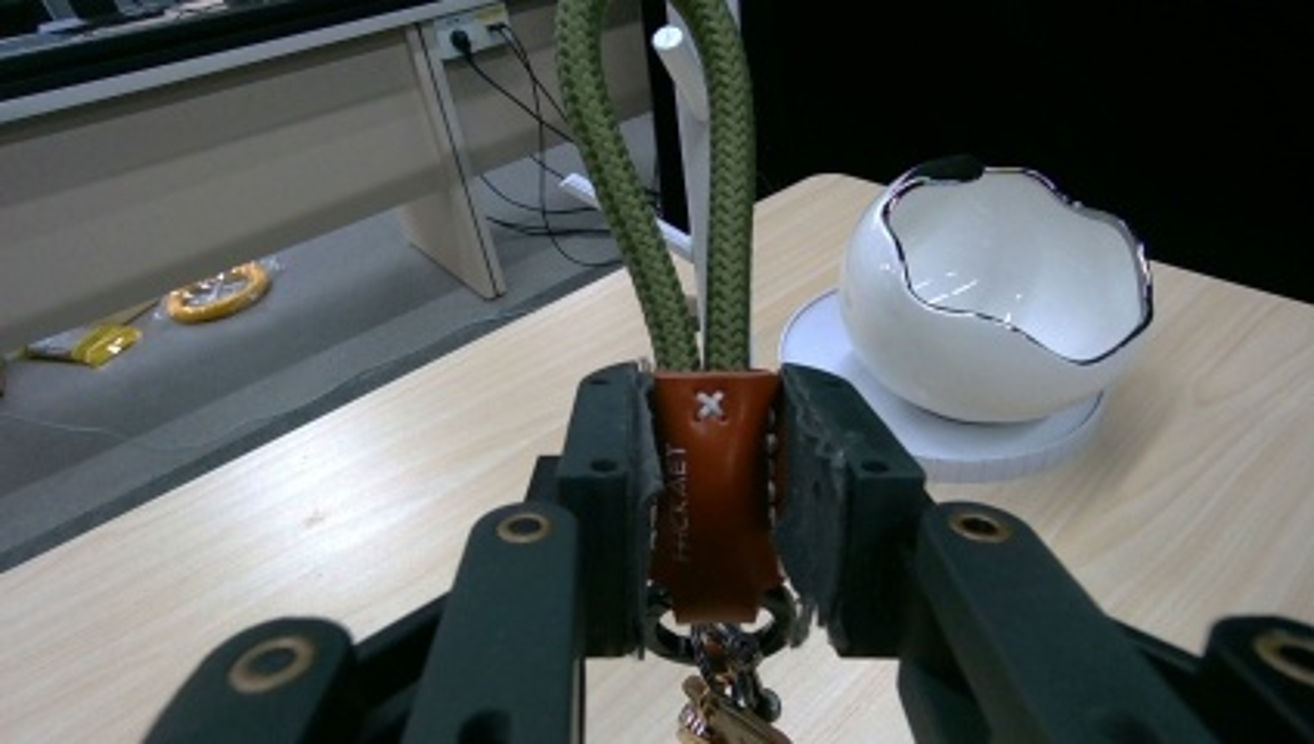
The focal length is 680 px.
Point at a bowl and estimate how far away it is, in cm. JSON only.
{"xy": [996, 286], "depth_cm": 34.4}
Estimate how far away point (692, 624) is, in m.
0.102
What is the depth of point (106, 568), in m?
0.339
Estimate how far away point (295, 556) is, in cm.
32.9
